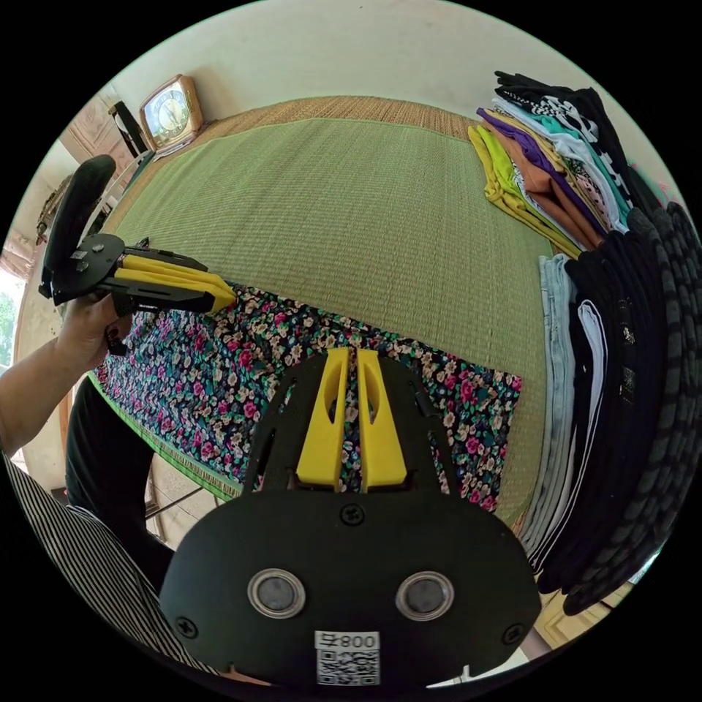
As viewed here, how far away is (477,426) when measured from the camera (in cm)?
18.9

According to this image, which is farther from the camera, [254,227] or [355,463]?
[254,227]

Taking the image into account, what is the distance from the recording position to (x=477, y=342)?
0.699ft

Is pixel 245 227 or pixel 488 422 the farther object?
pixel 245 227

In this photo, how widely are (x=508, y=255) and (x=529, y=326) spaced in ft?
0.360

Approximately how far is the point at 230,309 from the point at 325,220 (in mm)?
174

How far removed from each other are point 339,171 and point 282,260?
0.675ft

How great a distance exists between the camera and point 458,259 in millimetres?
231

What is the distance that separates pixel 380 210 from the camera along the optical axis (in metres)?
0.248

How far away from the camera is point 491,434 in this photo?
0.184m

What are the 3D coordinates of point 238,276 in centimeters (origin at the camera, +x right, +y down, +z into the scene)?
(-15.6, -11.1, 24.3)

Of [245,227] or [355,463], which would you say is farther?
[245,227]

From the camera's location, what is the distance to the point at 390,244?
237mm

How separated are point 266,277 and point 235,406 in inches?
6.38

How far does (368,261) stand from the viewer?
0.234m

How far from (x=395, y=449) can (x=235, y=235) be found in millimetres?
351

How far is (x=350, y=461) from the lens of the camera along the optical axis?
0.187 meters

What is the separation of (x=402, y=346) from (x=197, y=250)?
0.355 m

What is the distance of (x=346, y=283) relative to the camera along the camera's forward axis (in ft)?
0.756

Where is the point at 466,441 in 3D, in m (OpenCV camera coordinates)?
(0.117, 0.086, 0.187)

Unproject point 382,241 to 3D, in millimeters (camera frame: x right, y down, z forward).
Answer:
(35, -148, 239)
